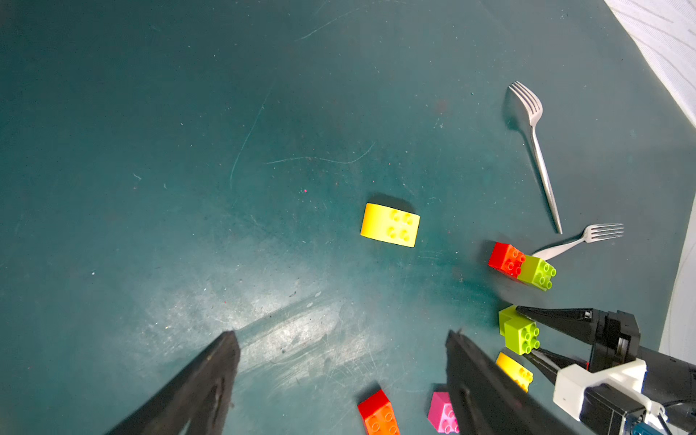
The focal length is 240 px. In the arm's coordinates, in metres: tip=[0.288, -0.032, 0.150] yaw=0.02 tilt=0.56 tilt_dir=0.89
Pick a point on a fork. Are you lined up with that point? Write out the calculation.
Fork: pixel (530, 100)
Going straight down, the gripper lands at: (287, 262)
Error right in the image ≈ 0.305 m
Error up in the image ≈ 0.169 m
Image right, in the arm's axes = (cos(yaw), sin(yaw)) = (cos(0.02), sin(0.02)) = (1.000, 0.020)
Image up, in the arm's axes = (-sin(yaw), cos(yaw)) = (-0.020, 1.000)
Move = error right × image right + error up × image up = 0.305 × (1.000, 0.020) + 0.169 × (-0.020, 1.000) = (0.302, 0.175) m
Target = tip + move = (0.288, -0.032) + (0.302, 0.175) = (0.590, 0.143) m
Length of the move = √(0.302² + 0.175²) = 0.349 m
Lined up (within 0.02 m)? 0.349 ≥ 0.02, so no
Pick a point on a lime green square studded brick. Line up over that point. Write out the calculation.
Lime green square studded brick: pixel (537, 274)
Going straight down, the gripper lands at: (287, 262)
Error right in the image ≈ 0.294 m
Error up in the image ≈ -0.035 m
Image right, in the arm's axes = (cos(yaw), sin(yaw)) = (cos(0.02), sin(0.02)) = (1.000, 0.020)
Image up, in the arm's axes = (-sin(yaw), cos(yaw)) = (-0.020, 1.000)
Move = error right × image right + error up × image up = 0.294 × (1.000, 0.020) + (-0.035) × (-0.020, 1.000) = (0.295, -0.029) m
Target = tip + move = (0.288, -0.032) + (0.295, -0.029) = (0.583, -0.061) m
Length of the move = √(0.295² + (-0.029)²) = 0.296 m
Lined up before moving (within 0.02 m)? 0.296 ≥ 0.02, so no
